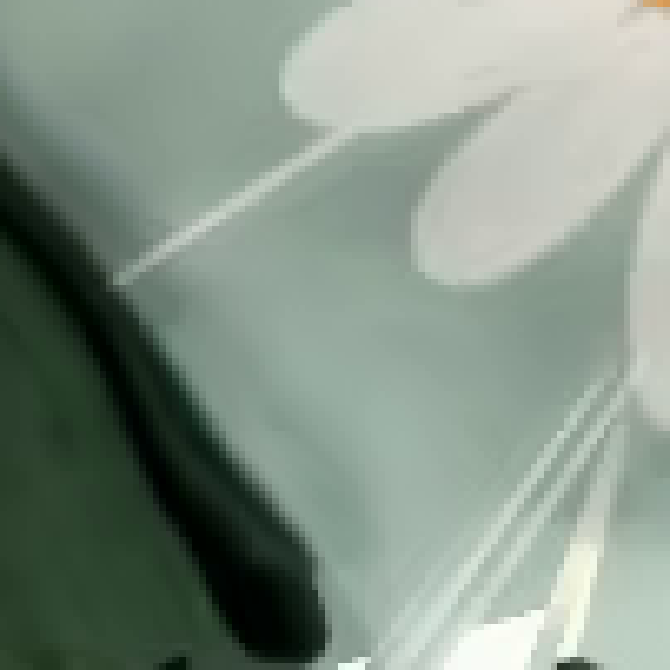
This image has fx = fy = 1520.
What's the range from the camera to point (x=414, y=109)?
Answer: 16.6 centimetres
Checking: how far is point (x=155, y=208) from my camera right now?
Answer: 19.2 centimetres
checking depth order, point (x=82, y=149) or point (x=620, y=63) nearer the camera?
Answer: point (x=620, y=63)
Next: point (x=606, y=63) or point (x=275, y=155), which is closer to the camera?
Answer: point (x=606, y=63)
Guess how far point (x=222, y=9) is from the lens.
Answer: 17.2 centimetres
